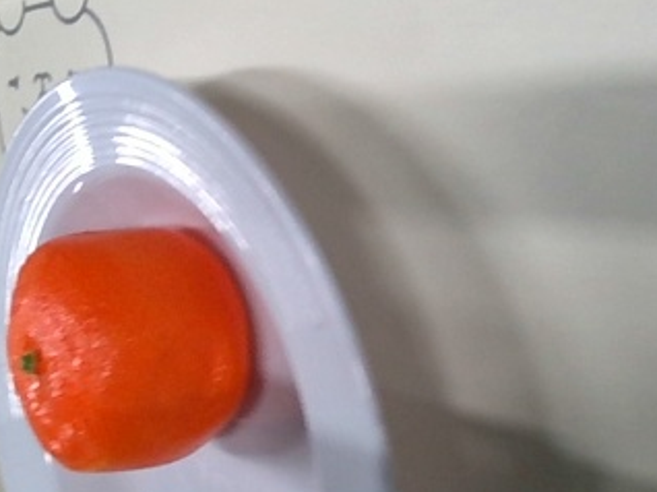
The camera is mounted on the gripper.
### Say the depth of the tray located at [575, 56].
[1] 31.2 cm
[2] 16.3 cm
2

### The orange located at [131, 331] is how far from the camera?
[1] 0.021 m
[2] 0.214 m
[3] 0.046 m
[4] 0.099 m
2

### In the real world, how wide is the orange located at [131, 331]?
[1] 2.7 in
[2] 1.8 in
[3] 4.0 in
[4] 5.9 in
1

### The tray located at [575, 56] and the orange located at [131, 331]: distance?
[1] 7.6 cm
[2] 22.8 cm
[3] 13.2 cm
3

